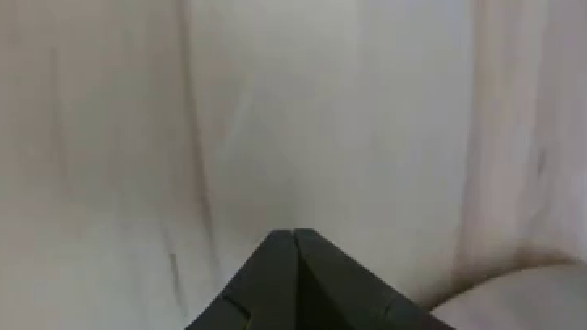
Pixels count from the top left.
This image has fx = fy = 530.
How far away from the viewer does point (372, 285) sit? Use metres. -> roughly 0.080 metres
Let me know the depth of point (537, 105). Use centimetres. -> roughly 13.2 centimetres
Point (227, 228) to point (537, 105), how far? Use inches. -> roughly 3.2 inches
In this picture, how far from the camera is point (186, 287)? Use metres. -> roughly 0.116 metres
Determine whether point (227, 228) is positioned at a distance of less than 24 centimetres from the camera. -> yep
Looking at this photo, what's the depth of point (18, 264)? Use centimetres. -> roughly 9.9 centimetres
